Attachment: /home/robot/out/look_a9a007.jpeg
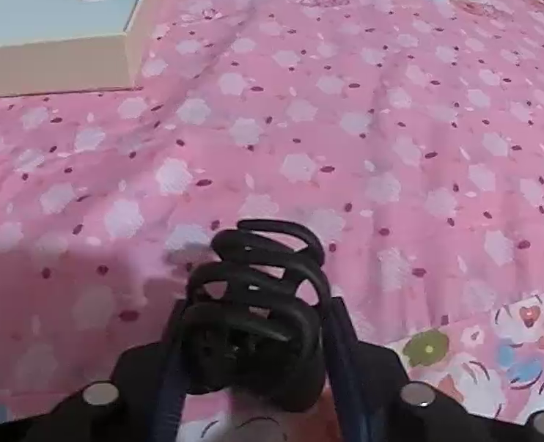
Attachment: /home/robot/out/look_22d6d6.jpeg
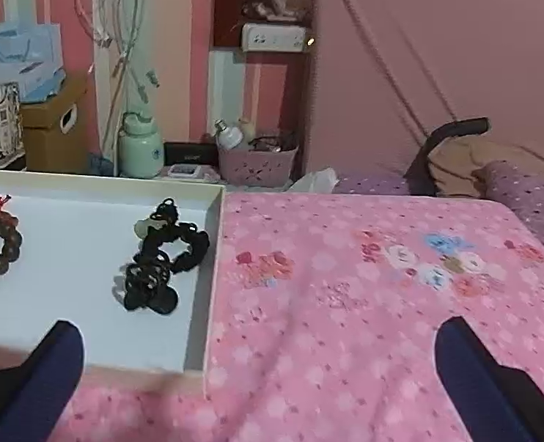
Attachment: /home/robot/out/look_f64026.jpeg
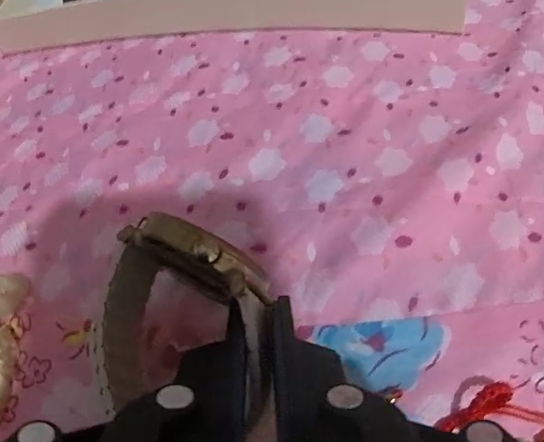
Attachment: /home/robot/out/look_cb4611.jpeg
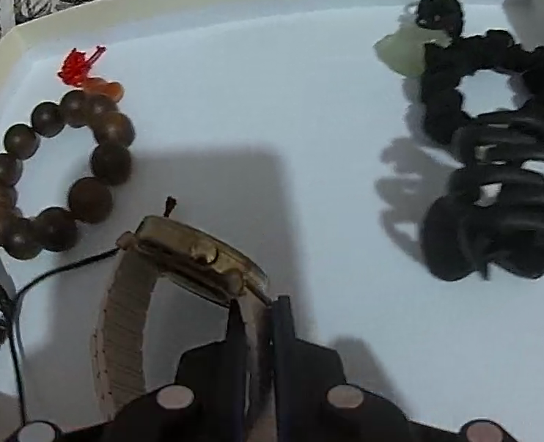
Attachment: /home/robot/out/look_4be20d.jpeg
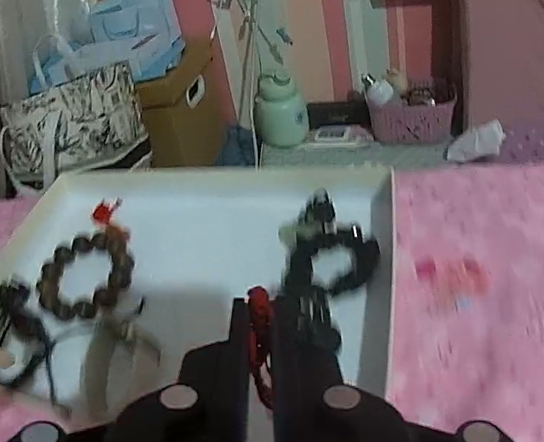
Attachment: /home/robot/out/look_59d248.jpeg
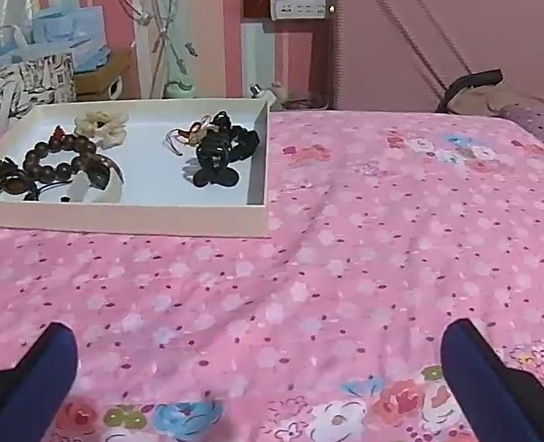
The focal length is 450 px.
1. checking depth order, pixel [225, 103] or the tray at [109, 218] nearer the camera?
the tray at [109, 218]
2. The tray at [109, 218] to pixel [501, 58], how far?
1.148 metres
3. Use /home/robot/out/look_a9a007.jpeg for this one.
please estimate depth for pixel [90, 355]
0.132 metres
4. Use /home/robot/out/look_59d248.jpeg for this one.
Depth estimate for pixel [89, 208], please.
0.377 metres
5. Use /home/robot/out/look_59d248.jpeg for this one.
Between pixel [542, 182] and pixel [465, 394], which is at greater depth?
pixel [542, 182]
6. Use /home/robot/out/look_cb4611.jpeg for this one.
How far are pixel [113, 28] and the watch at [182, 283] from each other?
0.191 metres
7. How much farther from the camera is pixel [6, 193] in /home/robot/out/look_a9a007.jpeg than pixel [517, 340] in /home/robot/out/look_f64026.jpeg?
0.043 metres
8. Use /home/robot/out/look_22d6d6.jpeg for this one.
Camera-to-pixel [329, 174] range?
1.009 metres
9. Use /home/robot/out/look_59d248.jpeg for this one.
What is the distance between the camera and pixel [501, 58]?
1.090 metres
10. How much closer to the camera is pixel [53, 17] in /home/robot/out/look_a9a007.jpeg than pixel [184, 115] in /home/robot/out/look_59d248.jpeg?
0.298 metres
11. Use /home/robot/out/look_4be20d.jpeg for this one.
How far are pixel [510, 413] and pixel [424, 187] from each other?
0.214 metres
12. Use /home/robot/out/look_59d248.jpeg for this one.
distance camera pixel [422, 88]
1.111 metres
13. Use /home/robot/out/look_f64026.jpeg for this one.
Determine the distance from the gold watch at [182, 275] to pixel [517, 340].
0.109 metres
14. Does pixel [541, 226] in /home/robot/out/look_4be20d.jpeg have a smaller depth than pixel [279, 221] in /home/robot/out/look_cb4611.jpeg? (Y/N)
N
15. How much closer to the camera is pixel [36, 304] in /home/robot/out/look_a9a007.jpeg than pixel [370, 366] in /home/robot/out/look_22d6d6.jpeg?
0.205 metres
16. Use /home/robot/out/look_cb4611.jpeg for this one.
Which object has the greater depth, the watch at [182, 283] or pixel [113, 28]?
pixel [113, 28]
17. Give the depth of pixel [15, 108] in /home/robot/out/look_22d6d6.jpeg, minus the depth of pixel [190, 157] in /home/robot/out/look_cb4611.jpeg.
0.531 metres
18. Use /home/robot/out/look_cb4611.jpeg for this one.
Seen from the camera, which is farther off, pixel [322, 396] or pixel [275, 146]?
pixel [275, 146]
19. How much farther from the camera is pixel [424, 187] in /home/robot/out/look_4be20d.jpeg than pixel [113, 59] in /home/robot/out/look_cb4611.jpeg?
0.128 metres
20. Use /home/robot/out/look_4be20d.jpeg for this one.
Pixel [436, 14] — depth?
0.871 metres
